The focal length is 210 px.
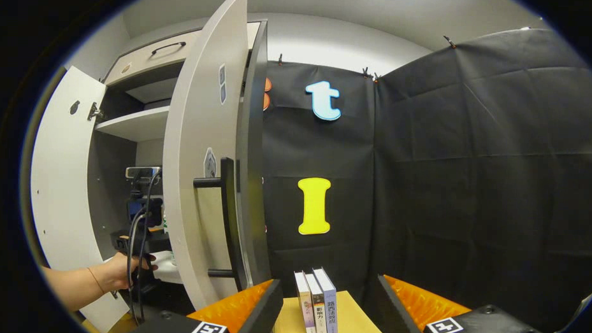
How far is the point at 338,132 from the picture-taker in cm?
106.9

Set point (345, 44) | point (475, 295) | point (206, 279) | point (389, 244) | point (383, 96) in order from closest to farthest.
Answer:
point (206, 279) → point (475, 295) → point (389, 244) → point (383, 96) → point (345, 44)

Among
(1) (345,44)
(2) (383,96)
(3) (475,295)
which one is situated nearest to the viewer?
(3) (475,295)

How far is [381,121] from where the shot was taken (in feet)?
3.48

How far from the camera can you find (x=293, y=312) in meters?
0.64

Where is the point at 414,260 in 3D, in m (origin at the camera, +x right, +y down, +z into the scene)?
(0.530, 0.479, 0.714)

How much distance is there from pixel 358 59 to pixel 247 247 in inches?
56.87

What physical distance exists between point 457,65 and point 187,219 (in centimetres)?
99.0

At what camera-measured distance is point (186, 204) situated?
0.14 meters

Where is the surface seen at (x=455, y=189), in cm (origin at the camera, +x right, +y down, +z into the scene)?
(58.1, 7.9, 57.4)

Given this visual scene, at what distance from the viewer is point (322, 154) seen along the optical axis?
3.420ft

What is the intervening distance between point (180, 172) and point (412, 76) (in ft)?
3.54

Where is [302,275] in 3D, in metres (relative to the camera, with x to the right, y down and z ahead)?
(0.010, 0.413, 0.595)

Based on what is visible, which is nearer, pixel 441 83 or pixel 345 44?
pixel 441 83

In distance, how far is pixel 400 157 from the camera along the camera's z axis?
0.90 metres

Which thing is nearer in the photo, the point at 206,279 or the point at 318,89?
the point at 206,279

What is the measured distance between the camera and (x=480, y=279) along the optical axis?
37.2 centimetres

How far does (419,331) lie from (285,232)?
97.0 cm

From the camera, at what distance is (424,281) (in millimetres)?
624

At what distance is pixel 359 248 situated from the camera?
102.6 cm

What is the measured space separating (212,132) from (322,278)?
1.862 feet

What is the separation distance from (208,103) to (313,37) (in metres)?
1.43

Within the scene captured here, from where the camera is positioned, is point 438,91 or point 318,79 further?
point 318,79
